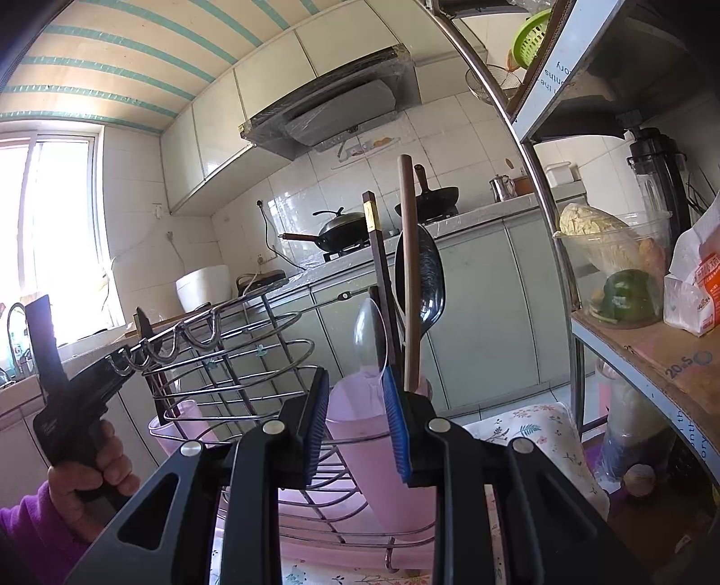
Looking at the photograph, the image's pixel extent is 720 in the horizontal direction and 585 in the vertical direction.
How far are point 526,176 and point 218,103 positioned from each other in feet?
5.795

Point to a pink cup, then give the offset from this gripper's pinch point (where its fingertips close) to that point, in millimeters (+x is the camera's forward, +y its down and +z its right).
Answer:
[383, 455], offset (-11, 34, 11)

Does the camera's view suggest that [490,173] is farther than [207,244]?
No

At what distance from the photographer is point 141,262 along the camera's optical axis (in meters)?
1.215

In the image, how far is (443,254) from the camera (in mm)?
916

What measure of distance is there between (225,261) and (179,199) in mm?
599

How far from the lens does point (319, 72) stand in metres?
1.005

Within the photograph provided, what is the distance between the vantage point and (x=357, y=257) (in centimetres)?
100.2

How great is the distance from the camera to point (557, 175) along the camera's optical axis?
71.3 cm

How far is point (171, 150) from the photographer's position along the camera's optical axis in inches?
53.87

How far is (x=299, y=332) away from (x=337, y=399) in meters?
1.026

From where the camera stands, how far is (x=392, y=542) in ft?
0.484

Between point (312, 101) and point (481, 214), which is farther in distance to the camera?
point (312, 101)

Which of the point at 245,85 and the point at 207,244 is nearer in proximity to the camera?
the point at 245,85

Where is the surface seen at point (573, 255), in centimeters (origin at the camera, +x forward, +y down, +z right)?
(37.5, -9.0, 38.0)

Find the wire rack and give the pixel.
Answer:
(252, 360)

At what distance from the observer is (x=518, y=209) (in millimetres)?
794

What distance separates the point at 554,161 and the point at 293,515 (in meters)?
1.329

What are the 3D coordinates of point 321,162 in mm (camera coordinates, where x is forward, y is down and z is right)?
(1516, -877, -227)
